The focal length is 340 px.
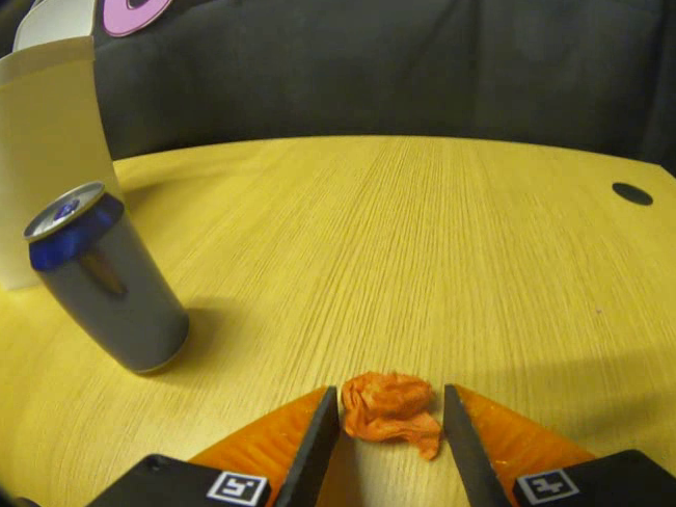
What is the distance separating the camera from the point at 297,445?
0.316 ft

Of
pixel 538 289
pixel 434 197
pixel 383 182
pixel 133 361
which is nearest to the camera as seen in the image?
pixel 133 361

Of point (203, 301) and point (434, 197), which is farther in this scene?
point (434, 197)

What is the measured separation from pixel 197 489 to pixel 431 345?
0.486 ft

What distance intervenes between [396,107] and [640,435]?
588mm

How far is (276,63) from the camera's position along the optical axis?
1.708 ft

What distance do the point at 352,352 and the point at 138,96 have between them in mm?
791

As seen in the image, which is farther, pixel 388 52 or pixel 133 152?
pixel 133 152

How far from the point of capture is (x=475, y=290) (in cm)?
20.8

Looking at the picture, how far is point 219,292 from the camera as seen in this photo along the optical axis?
243mm

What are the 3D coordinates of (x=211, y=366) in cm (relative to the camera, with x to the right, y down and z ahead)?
(-7.9, 7.4, 18.6)

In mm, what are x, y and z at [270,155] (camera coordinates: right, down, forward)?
(-108, -174, 510)

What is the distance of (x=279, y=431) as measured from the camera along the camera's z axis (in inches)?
4.17

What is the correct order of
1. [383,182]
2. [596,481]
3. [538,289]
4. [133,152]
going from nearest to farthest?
[596,481], [538,289], [383,182], [133,152]

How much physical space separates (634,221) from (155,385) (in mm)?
443

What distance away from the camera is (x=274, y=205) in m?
0.35

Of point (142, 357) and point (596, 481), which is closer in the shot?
point (596, 481)

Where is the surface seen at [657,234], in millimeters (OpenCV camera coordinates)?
(310, -32, 227)

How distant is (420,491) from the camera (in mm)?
110

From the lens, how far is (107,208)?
0.14 meters

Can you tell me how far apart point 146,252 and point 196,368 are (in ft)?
0.27

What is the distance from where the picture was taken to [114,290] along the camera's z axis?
0.480 ft

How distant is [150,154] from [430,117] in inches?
24.50
